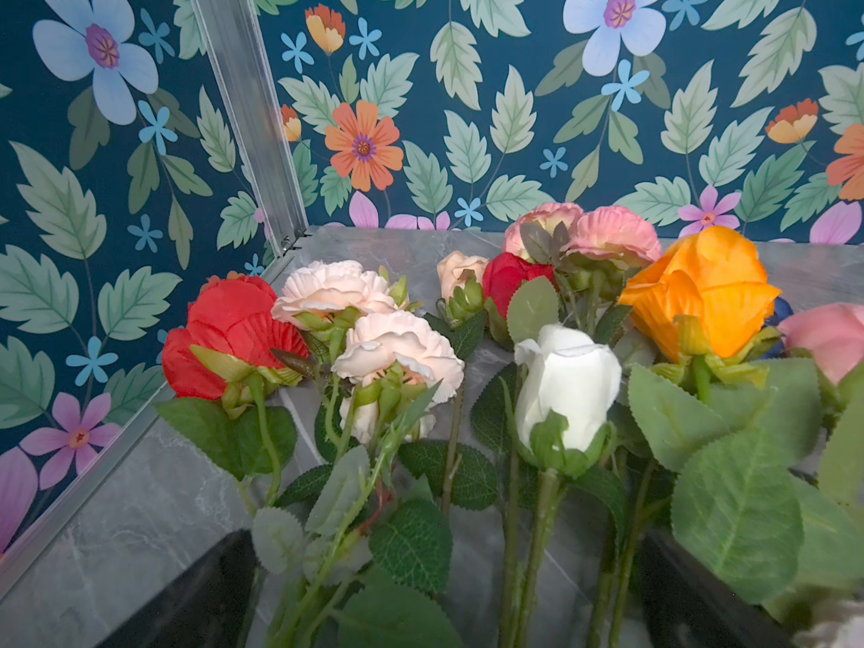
Taken left-right from the claw, the white rose near (566, 387) is located 5 cm right.
In the pointing direction, the distance still to close between the jaws and the white rose near (566, 387) is 7 cm.
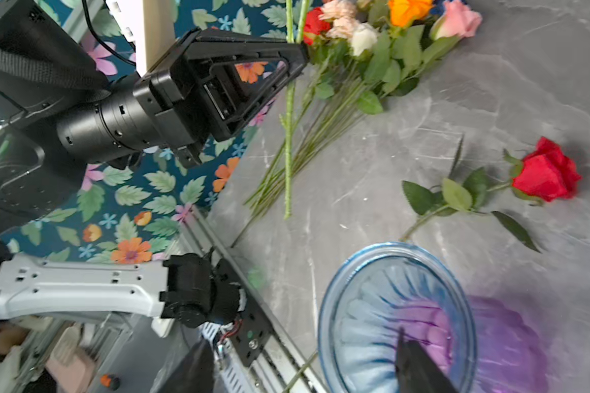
Taken left-right from the claw, the red rose near (547, 172) is located 24 cm right.
In the pointing direction, the distance still to close between the jaws and the red rose near (547, 172) is 23 cm.
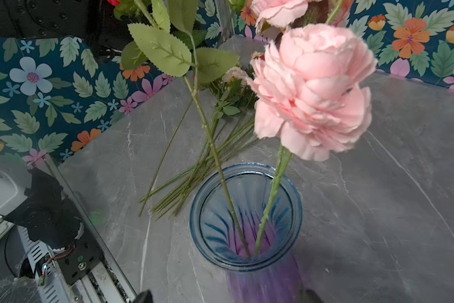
Taken left-right from the claw, the pink peony stem near (314, 93) is located 5 cm right.
In the pointing direction, the distance still to close between the jaws and the pink peony stem near (314, 93) is 6 cm.
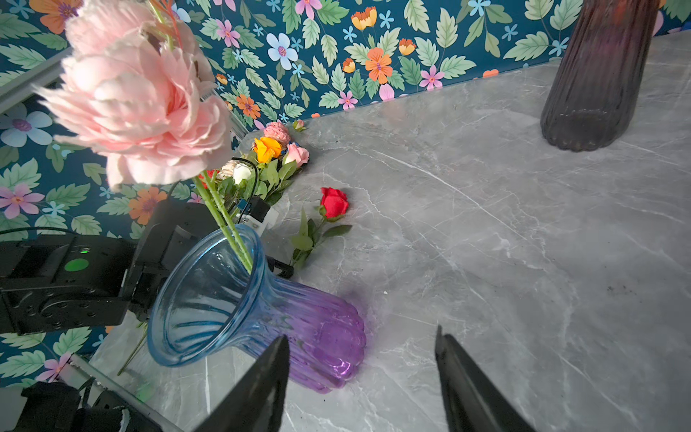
Taken left-right from the claw, the dark purple vase near (598, 75) is located 28 cm right.
In the pointing direction, the distance still to close between the jaws and the dark purple vase near (598, 75) is 26 cm.
